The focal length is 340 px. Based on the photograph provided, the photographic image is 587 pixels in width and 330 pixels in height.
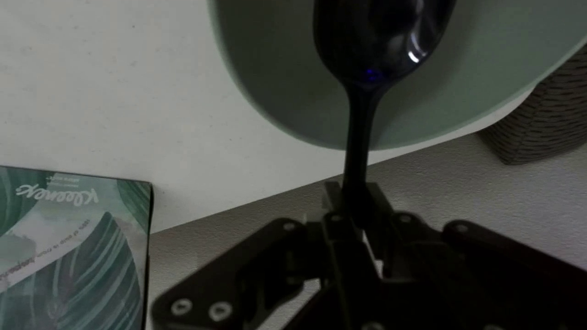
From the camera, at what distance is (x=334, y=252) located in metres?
0.099

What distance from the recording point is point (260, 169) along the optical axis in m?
0.284

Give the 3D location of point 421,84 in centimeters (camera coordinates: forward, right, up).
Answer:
(17.2, 6.5, 4.2)

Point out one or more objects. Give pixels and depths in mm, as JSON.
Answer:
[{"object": "spoon", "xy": [364, 99], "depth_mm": 146}]

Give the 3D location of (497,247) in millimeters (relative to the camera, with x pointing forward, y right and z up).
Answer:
(110, 66, -26)

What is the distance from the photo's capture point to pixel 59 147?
0.732 ft

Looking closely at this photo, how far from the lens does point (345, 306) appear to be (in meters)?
0.075

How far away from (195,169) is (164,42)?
4.33 inches

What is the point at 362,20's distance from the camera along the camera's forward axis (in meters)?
0.132

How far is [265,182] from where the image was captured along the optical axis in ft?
0.982

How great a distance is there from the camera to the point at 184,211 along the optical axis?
1.013ft

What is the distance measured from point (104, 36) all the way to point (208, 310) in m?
0.157

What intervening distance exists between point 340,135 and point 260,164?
0.126 m

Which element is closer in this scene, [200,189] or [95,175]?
[95,175]

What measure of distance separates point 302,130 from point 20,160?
0.660 ft

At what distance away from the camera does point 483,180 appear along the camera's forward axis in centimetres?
51.5

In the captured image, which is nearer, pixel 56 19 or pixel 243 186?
pixel 56 19

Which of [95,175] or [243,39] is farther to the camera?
[95,175]
